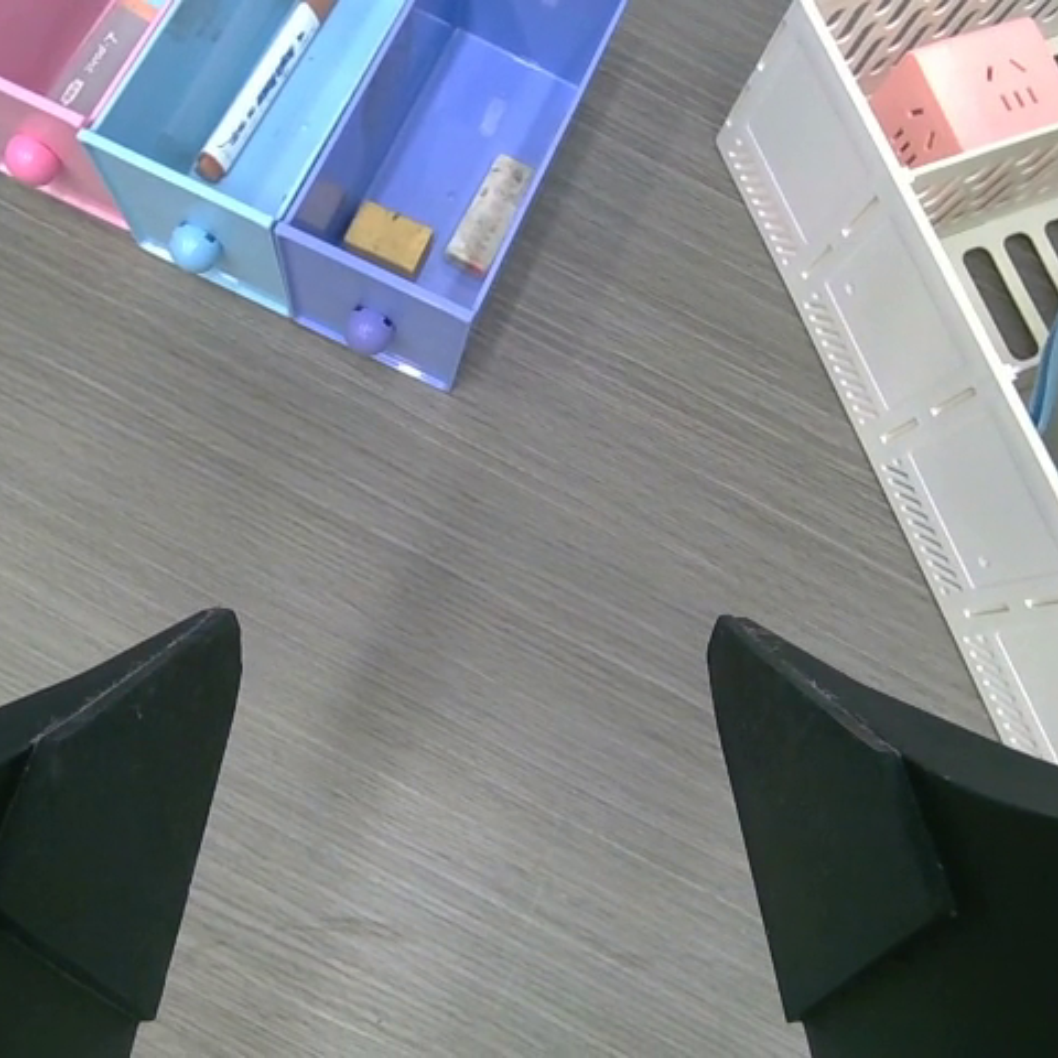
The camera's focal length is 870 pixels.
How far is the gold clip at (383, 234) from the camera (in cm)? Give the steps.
Real span: about 3.2 cm
Endpoints: (354, 220), (423, 253)
Span in the image = sqrt((423 - 354)^2 + (253 - 220)^2) = 76 px
Depth = focal length * real span / span in the image = 870 * 3.2 / 76 = 36.6 cm
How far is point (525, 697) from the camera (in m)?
0.349
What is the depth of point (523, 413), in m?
0.372
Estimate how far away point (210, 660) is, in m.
0.132
